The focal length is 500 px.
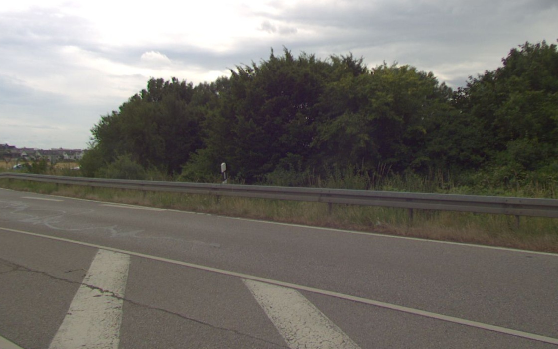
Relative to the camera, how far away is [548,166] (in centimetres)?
1630

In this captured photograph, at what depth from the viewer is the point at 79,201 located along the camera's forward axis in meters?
18.0

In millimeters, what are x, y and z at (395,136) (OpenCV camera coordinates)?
(4783, -1508, 20330)

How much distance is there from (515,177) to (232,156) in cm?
1141

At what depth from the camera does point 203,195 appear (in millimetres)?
14445

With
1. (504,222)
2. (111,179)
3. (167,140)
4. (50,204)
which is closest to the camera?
(504,222)

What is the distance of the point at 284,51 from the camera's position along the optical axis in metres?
25.3

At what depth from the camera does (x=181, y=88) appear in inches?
1802

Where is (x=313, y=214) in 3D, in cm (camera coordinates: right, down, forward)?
(77, 87, 1110)

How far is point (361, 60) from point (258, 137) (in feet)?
28.9

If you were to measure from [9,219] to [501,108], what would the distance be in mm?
17060

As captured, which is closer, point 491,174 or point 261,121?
point 491,174

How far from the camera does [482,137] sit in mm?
18835

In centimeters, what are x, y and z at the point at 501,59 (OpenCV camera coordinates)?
(1013, -508, 2251)

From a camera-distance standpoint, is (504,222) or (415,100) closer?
(504,222)

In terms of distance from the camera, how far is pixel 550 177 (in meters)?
15.4

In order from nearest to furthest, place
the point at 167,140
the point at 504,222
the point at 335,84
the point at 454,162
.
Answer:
the point at 504,222
the point at 454,162
the point at 335,84
the point at 167,140

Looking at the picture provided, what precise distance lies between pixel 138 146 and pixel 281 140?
12962 millimetres

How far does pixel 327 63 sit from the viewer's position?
26.6 meters

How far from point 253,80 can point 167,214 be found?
1143 centimetres

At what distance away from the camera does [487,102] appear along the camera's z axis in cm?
1960

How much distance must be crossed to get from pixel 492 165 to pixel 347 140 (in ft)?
17.8

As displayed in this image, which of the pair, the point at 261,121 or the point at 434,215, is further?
the point at 261,121
